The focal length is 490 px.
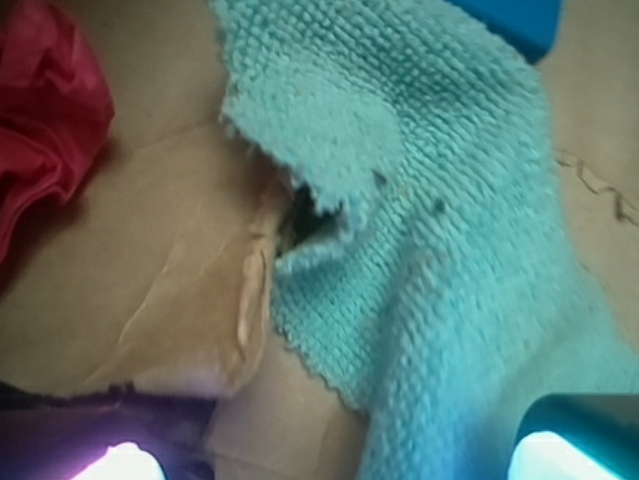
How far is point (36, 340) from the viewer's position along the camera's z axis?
102 millimetres

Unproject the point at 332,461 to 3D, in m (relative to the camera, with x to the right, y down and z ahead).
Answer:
(0.003, 0.048, 0.103)

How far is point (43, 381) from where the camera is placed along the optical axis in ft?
0.330

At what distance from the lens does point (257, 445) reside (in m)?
0.102

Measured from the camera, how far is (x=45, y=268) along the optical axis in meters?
0.105

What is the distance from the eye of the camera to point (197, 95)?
0.116m

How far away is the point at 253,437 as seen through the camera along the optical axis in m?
0.103

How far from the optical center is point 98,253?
0.107m

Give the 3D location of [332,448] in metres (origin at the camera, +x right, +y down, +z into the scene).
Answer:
(0.003, 0.045, 0.104)

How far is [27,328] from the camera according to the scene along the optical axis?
102 millimetres

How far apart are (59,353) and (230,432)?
0.041m
